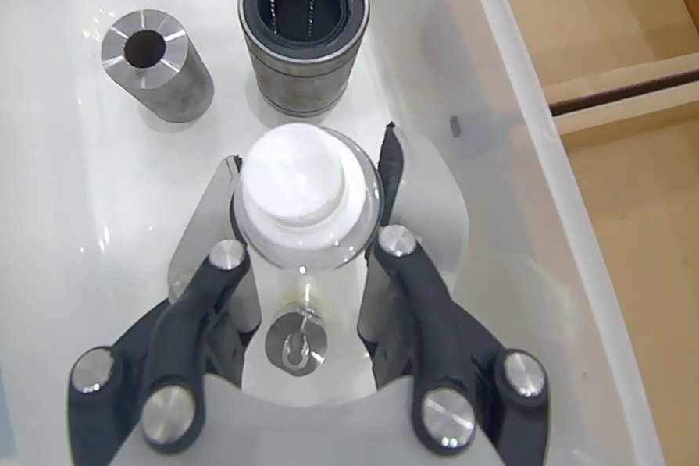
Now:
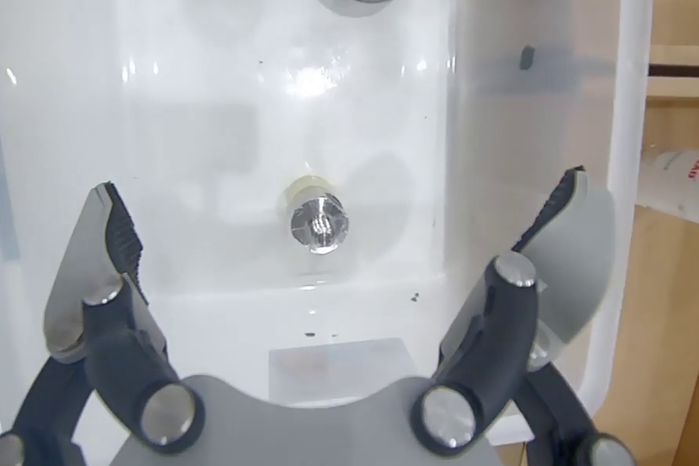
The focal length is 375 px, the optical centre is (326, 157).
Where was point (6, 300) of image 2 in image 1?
out of view
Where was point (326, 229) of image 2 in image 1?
[301, 345]
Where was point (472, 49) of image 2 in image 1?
[418, 132]
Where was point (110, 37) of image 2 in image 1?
[85, 202]
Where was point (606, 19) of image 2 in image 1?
[497, 73]
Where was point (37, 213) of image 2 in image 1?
[27, 388]
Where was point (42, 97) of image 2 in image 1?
[27, 269]
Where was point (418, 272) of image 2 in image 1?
hidden
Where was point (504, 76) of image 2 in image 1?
[447, 149]
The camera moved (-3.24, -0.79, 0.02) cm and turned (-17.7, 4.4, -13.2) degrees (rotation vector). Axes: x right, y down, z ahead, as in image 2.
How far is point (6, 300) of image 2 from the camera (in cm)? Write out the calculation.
Same point in image 1: out of view, so can't triangulate
Estimated depth ≈ 9.6 cm
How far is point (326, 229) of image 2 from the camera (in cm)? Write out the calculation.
Same point in image 1: (301, 345)
Lens distortion: small
Corrected for the turn = (301, 345) rotated by (17.7, -4.4, 13.2) degrees = (249, 205)
Disparity in x = 249 − 326 = -77 px
Pixels from centre = 249 − 326 = -77 px
Depth = (focal length × move right − pixels from centre × move ahead) ÷ disparity = (375 × (-3.24) − (-77) × 0.02) ÷ (-77) = (-1215 − (-1.54)) ÷ (-77) = -1213.46 ÷ (-77) = 15.8 cm
